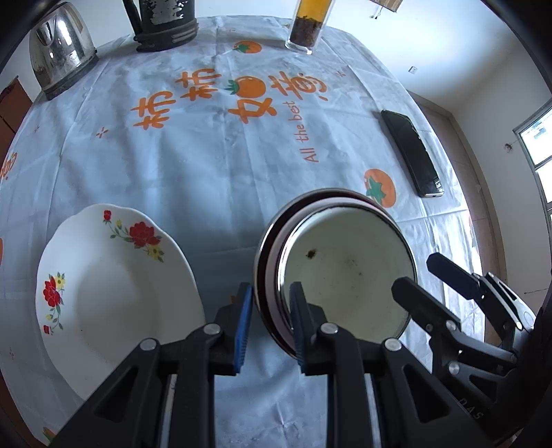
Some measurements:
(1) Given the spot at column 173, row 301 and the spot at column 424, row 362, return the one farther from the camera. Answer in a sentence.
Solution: The spot at column 424, row 362 sits farther back.
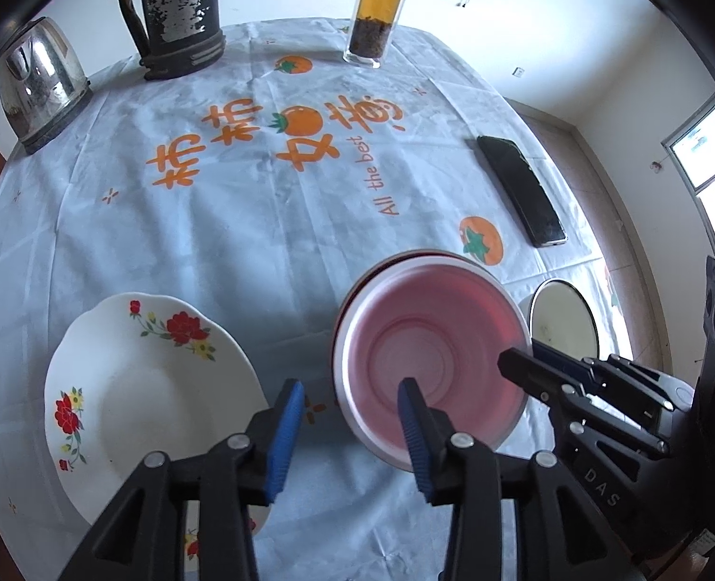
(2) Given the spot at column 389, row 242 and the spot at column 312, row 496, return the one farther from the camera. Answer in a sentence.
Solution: The spot at column 389, row 242 sits farther back.
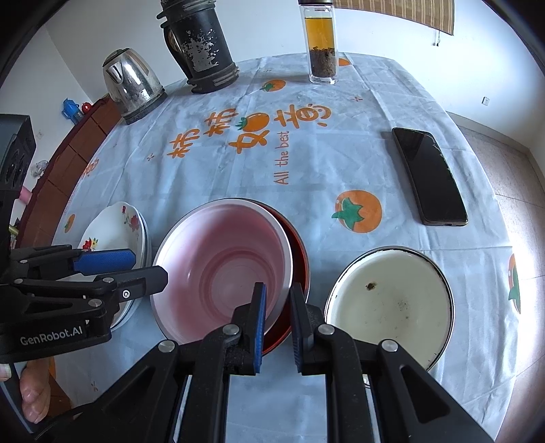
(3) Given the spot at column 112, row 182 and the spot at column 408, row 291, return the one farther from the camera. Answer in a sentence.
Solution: The spot at column 112, row 182 sits farther back.
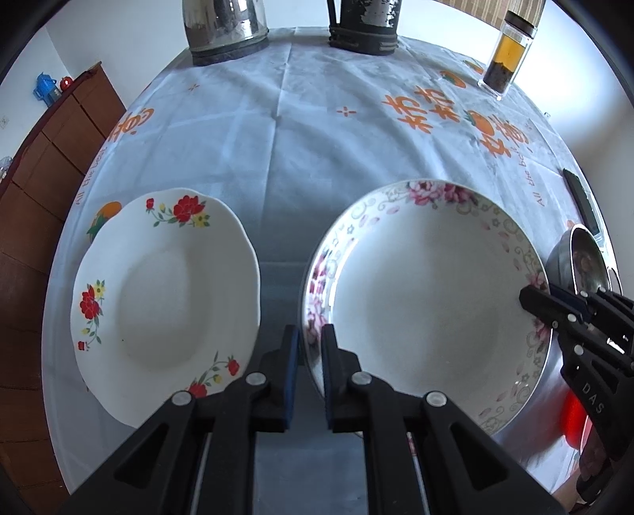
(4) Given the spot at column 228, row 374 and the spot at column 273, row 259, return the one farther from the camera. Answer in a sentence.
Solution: The spot at column 273, row 259 sits farther back.
